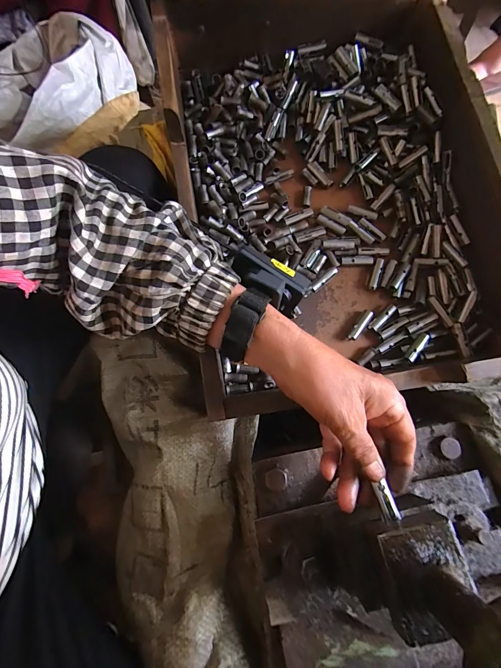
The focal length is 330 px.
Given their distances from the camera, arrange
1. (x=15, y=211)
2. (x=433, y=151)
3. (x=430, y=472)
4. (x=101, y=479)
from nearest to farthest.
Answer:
(x=15, y=211), (x=430, y=472), (x=433, y=151), (x=101, y=479)

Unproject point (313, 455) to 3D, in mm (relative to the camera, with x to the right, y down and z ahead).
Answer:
(60, 112, 334)

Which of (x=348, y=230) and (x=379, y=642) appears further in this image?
(x=348, y=230)

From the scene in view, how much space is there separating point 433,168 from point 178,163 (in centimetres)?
30.3

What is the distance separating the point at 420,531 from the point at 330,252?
0.270 meters

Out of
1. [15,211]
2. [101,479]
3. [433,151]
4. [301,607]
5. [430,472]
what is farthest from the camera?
[101,479]

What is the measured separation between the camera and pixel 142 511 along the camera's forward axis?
1.165 feet

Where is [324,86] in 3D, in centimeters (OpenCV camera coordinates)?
(9.3, -31.6, 38.5)

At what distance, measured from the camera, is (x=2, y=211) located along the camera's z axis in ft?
0.650

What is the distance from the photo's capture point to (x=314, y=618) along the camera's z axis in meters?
0.309

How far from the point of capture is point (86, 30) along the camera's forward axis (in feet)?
1.851

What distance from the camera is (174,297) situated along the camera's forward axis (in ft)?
0.840

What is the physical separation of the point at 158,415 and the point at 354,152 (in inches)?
15.47

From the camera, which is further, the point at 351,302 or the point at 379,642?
the point at 351,302

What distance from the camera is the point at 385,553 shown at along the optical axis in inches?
9.28

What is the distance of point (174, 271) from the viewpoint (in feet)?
0.809

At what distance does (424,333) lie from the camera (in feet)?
1.191

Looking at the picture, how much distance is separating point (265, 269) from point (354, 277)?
156 millimetres

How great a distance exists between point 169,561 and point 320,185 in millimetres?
434

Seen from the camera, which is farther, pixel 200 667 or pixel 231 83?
pixel 231 83

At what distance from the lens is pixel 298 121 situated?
40.2cm

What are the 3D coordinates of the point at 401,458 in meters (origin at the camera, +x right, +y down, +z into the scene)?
(0.117, 0.093, 0.272)

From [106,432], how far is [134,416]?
1.419ft
